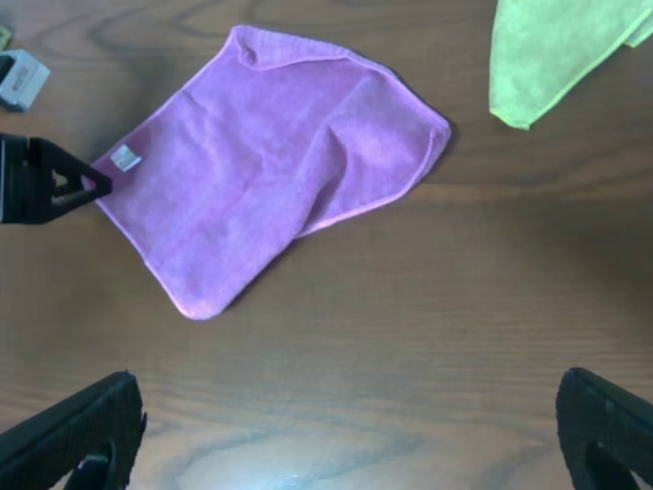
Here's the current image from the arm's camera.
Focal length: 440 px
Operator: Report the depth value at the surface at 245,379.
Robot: That's 35.5 cm.
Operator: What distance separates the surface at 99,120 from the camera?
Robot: Looks like 48.8 cm.
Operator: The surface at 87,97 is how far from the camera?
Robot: The depth is 50.5 cm.
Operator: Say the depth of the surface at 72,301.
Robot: Close to 42.0 cm.
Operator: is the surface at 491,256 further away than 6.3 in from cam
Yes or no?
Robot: yes
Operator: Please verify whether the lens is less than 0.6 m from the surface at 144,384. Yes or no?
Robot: yes
